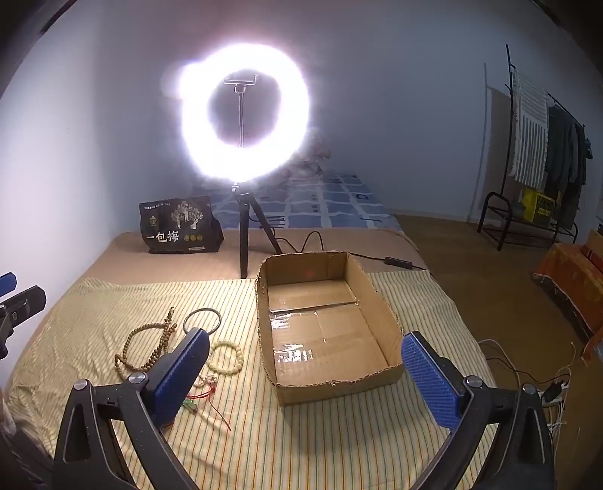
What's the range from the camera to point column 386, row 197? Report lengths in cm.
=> 171.5 cm
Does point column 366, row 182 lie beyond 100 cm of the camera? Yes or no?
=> yes
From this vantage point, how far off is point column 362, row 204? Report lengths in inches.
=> 38.3 in
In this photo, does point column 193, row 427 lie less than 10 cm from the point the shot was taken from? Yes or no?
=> no
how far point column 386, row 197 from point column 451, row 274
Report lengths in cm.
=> 88.9 cm
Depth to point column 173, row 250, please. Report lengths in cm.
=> 56.4 cm
